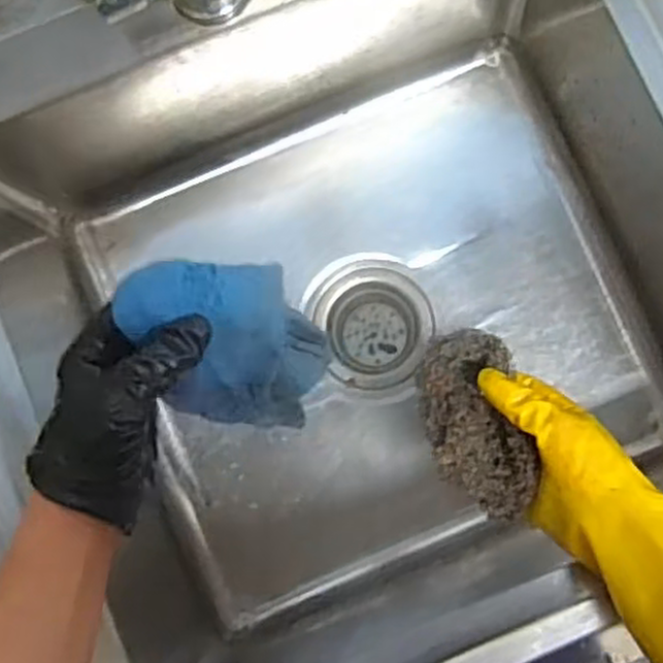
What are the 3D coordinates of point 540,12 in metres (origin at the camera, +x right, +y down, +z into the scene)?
(0.198, -0.301, 0.745)

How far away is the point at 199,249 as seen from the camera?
78.0 cm

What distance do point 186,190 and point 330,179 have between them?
5.38 inches

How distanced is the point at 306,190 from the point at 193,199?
10.8cm

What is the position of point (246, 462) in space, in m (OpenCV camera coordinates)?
(-0.075, 0.118, 0.744)

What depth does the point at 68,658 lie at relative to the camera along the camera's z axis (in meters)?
0.382

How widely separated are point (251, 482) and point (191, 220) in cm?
25.1

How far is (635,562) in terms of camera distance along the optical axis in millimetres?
432

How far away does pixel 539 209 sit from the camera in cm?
73.9

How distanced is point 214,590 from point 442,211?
39.6cm

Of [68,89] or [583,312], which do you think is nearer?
[68,89]

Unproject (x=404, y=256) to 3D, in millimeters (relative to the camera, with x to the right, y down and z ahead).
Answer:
(69, -71, 750)

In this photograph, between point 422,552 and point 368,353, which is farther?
point 368,353

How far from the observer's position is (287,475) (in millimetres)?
742

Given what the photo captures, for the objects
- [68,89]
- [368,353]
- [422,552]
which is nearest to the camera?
[68,89]

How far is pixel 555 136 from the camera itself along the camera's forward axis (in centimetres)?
74.3

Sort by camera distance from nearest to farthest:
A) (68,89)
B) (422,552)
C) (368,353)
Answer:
(68,89), (422,552), (368,353)

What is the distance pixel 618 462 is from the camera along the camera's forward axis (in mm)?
463

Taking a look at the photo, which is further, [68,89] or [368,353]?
[368,353]

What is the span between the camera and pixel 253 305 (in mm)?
420

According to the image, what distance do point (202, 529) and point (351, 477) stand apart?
0.139 meters

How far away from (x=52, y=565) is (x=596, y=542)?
0.285 m

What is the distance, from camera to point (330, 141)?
0.756 m
